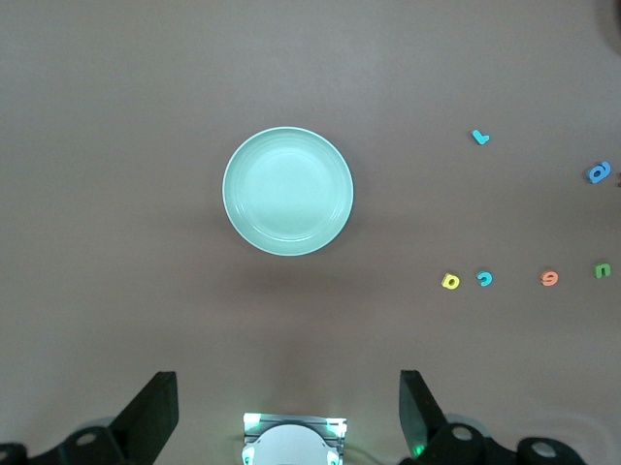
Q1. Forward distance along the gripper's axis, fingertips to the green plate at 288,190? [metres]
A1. approx. 0.436 metres

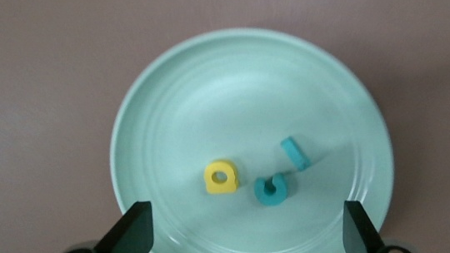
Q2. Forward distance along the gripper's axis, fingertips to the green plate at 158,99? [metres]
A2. approx. 0.076 metres

